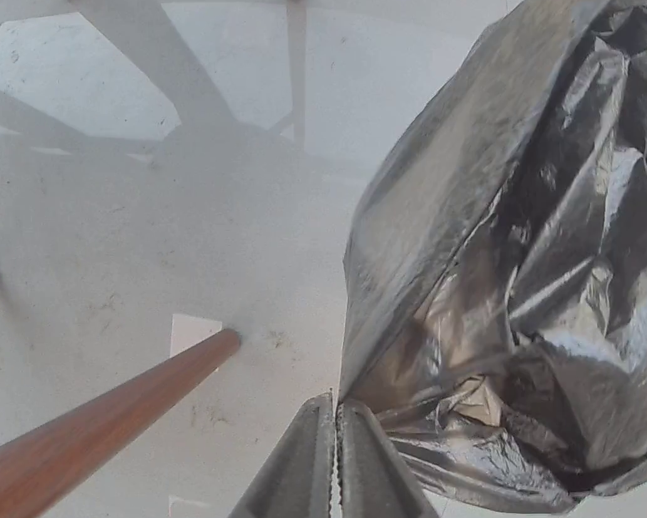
The real-world distance between the spot at [96, 348] and the spot at [314, 247] is approximately 29 centimeters.
The straight-line distance between the spot at [106, 65] and the spot at [35, 154] is 15 centimeters.
The direct distance between the spot at [99, 52] and the spot at [129, 259] works out to 28 centimeters.
Relative to the camera, the spot at [96, 348] sits at a depth of 34 centimeters.
Measured from the camera, the spot at [129, 259] is 34 centimeters away.
The depth of the spot at [99, 52] is 32 centimeters.
